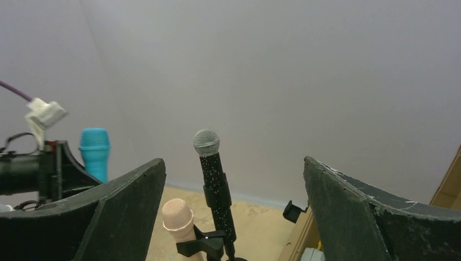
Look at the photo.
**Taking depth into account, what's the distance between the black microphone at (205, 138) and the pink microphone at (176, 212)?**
13.9 centimeters

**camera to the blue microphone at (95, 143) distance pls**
38.8 centimeters

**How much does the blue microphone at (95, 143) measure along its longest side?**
7.9 centimeters

